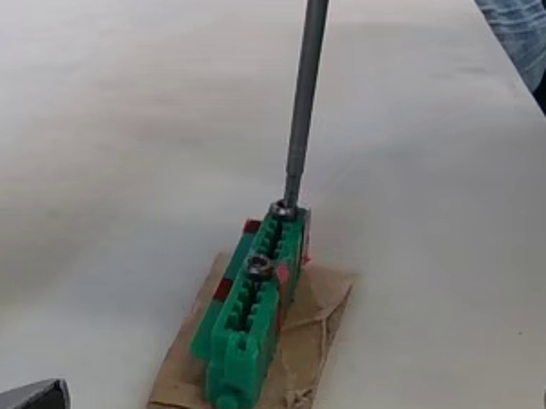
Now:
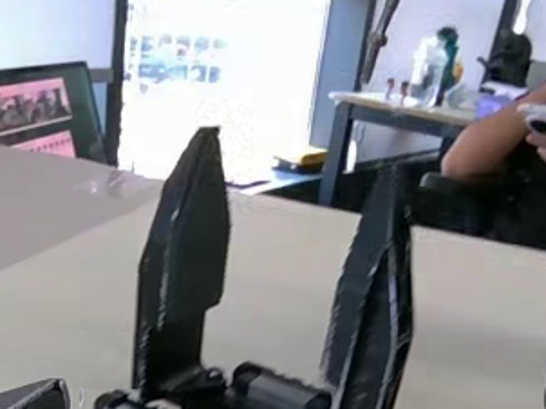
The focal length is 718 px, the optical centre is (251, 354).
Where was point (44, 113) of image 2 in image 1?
out of view
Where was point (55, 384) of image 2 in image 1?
on the gripper
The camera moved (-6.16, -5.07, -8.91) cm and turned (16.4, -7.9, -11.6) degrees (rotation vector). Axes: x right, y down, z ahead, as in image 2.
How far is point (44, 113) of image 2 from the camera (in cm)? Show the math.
In image 1: out of view, so can't triangulate
Estimated depth ≈ 86.9 cm
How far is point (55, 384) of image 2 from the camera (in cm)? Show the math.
In image 1: it moves with the camera, so can't triangulate
Estimated depth ≈ 9.7 cm
